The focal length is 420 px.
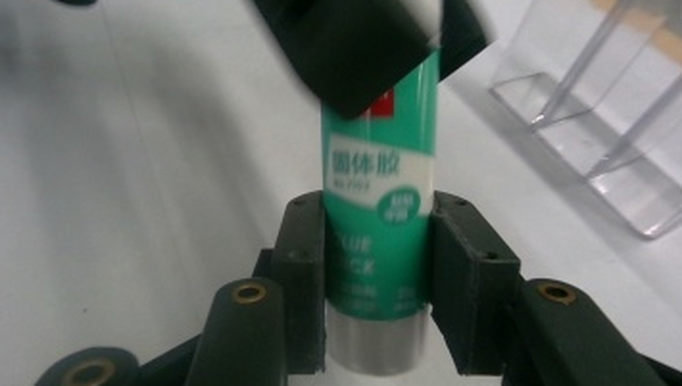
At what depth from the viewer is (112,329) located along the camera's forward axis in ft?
0.462

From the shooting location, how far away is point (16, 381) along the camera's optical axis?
12.7 cm

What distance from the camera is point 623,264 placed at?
0.196 m

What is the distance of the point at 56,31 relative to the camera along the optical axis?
23.3 cm

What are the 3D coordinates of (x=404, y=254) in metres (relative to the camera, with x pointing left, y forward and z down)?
(-0.013, 0.085, 0.013)

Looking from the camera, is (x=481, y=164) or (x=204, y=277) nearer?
(x=204, y=277)

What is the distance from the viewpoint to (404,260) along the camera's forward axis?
85 mm

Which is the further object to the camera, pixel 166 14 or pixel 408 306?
pixel 166 14

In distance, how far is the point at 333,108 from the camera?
0.083m

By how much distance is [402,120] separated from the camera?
0.269 ft

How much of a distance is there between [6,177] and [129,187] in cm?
4.8

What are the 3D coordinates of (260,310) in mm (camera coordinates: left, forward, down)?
(12, 61, 17)

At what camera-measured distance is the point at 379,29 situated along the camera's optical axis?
0.281ft

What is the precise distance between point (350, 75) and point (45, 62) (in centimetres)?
20.3

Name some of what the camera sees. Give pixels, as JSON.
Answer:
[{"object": "clear box", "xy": [644, 98]}]

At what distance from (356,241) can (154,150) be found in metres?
0.142

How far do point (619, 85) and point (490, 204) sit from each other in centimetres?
11.2

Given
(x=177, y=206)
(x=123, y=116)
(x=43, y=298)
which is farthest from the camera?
(x=123, y=116)
